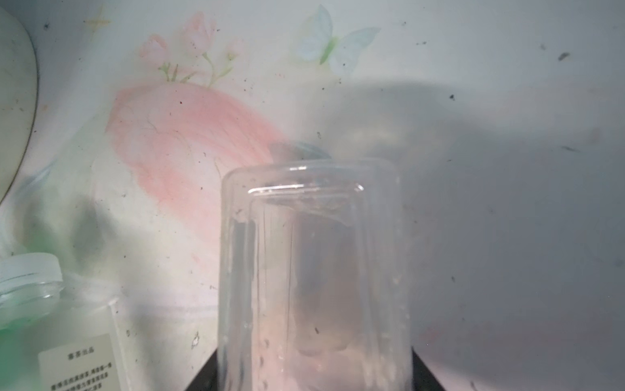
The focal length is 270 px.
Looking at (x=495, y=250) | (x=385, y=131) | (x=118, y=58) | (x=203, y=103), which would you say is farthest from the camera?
(x=118, y=58)

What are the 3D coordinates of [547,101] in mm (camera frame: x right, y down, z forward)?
(103, -39, 122)

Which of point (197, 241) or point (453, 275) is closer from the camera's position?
point (453, 275)

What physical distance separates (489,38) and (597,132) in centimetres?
5.9

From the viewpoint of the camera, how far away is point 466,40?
0.444ft

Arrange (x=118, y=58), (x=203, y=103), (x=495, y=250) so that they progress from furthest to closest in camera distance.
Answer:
(x=118, y=58), (x=203, y=103), (x=495, y=250)

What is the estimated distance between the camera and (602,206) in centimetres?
11.0

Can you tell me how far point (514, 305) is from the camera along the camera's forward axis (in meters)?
0.112

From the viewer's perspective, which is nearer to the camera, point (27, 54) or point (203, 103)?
point (203, 103)

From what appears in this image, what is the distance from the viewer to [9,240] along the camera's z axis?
201 mm

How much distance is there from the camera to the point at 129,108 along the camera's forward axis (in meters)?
0.188

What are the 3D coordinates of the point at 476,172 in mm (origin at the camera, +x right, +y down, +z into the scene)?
(74, -9, 124)

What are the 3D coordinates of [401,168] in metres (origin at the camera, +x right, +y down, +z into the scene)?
(0.043, -0.012, 0.133)

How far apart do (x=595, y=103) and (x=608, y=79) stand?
1.1 centimetres

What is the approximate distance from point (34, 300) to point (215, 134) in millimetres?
128

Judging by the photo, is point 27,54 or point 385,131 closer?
point 385,131

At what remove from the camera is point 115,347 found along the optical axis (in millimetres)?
155

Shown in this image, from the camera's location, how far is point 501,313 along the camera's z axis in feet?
0.370

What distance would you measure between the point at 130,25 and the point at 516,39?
0.246 m

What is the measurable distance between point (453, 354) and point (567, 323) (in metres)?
0.044

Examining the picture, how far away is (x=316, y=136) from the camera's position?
148 mm

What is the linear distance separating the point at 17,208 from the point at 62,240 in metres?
0.058

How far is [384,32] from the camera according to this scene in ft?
0.483
